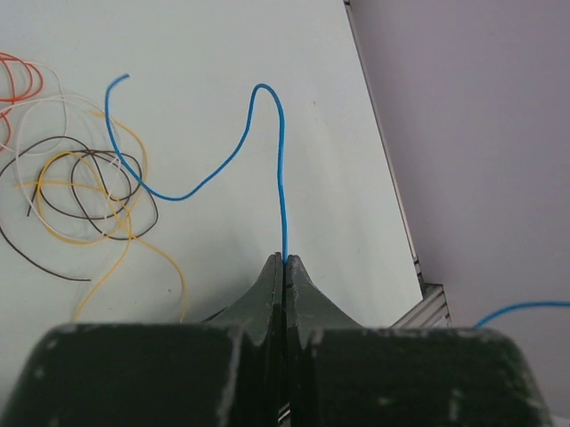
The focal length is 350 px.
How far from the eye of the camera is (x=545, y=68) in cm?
58.0

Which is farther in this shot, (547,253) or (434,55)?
(434,55)

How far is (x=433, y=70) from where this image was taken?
0.710 meters

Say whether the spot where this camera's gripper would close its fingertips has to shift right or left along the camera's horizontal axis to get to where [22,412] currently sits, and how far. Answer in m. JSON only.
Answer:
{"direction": "left", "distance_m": 0.021}

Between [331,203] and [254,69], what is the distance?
10.36 inches

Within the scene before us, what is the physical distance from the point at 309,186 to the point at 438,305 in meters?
0.465

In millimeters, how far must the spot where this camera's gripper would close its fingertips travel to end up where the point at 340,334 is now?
116

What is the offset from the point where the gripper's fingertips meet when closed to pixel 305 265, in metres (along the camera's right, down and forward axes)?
(0.030, 0.064, 0.432)

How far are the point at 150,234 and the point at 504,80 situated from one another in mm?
656

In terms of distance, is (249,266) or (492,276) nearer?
(249,266)

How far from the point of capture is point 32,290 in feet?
1.156

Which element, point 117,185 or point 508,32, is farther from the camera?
point 508,32

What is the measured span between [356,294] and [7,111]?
1.882ft

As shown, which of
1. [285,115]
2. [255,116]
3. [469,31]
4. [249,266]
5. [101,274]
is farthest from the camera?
[469,31]

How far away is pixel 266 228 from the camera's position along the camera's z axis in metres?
0.541

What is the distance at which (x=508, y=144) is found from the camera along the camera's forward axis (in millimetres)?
650

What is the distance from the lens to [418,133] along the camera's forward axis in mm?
772

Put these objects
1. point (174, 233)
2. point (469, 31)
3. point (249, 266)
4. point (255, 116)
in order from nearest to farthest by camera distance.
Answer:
point (174, 233) < point (249, 266) < point (255, 116) < point (469, 31)

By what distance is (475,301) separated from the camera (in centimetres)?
78.5

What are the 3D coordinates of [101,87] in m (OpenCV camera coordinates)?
(-0.223, -0.154, 0.413)

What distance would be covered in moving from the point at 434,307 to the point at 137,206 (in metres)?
0.687

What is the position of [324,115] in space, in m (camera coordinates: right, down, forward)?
(0.068, -0.190, 0.652)

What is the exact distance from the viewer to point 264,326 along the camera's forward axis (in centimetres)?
7.3

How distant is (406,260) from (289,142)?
1.261ft

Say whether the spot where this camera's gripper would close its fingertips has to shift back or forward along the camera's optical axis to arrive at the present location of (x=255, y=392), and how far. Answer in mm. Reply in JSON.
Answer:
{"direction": "back", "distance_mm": 95}

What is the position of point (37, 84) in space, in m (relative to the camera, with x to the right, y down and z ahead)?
(-0.272, -0.144, 0.374)

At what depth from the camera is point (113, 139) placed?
415 mm
